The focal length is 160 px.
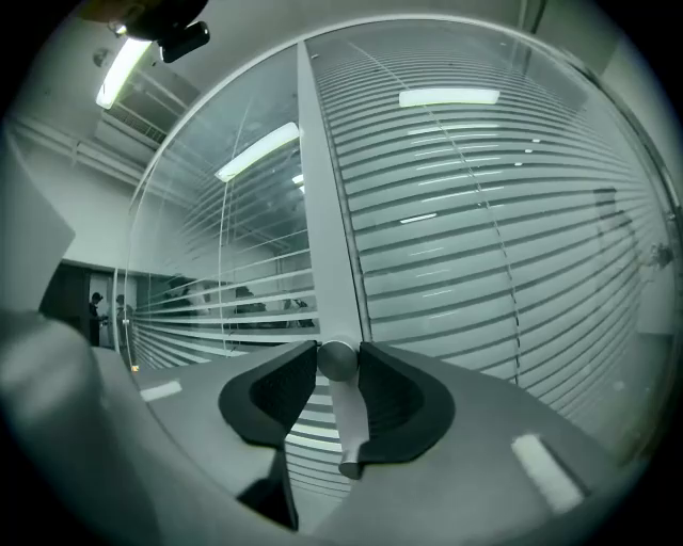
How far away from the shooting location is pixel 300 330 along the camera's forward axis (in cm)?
17.0

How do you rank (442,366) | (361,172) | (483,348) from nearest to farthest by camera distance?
(442,366), (483,348), (361,172)

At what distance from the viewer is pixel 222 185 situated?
255mm

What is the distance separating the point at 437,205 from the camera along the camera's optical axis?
0.479ft

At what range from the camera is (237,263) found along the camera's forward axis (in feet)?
0.699

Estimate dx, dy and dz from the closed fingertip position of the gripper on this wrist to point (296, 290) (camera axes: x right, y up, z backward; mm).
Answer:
(-45, 29, -73)

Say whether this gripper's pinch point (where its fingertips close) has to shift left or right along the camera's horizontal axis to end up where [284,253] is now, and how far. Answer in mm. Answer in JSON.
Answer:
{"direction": "left", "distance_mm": 64}

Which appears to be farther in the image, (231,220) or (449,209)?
(231,220)

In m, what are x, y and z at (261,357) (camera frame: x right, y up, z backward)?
(-0.043, -0.048, -0.076)

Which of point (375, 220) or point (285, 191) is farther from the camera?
point (285, 191)

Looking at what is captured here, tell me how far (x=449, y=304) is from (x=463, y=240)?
64mm

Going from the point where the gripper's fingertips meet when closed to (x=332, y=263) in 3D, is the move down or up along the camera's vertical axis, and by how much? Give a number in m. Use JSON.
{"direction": "up", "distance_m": 0.058}

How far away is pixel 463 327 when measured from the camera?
0.410ft

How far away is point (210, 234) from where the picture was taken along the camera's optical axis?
0.805 ft

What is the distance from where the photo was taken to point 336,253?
13.3 centimetres

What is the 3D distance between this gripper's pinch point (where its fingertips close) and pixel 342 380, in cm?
3.1

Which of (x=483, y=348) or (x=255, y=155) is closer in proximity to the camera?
(x=483, y=348)

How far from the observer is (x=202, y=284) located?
0.773 ft

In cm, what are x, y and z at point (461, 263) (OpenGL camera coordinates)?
(11.5, 0.5, -13.3)

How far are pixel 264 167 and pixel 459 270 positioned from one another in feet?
1.010

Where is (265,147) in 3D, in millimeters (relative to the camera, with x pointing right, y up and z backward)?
(-138, 221, -235)

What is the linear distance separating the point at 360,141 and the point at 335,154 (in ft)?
0.122

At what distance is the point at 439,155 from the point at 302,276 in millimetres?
218

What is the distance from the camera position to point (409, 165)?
159 mm

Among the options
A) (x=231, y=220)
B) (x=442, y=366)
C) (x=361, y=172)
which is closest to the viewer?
(x=442, y=366)

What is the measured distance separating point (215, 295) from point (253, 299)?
3.65 inches

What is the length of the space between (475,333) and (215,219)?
414 millimetres
